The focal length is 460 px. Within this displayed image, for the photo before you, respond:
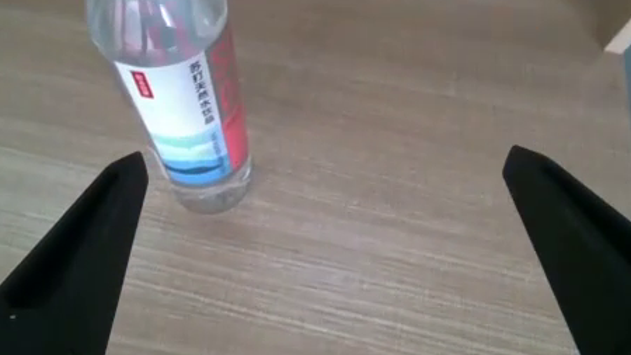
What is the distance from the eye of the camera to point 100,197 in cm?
9.7

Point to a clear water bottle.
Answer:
(184,77)

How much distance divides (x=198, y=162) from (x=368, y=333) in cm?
14.2

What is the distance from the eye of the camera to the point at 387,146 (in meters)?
0.325

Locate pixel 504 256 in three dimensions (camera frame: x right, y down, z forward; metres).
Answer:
(0.118, 0.050, 0.297)

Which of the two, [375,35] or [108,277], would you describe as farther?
[375,35]

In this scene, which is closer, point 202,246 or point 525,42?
point 202,246

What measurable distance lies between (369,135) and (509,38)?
0.144 meters

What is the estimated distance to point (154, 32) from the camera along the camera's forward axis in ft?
0.528

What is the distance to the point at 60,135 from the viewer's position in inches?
12.46

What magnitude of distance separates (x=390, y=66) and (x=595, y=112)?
0.495 feet

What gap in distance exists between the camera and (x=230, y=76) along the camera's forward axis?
20.9 cm

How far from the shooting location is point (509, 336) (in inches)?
10.92

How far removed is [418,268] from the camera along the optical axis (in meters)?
0.291

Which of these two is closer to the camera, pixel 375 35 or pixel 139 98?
pixel 139 98

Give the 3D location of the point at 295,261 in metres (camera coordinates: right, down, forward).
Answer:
(-0.014, 0.053, 0.288)

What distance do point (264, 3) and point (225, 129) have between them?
0.611 feet

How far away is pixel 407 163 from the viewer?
1.051 feet
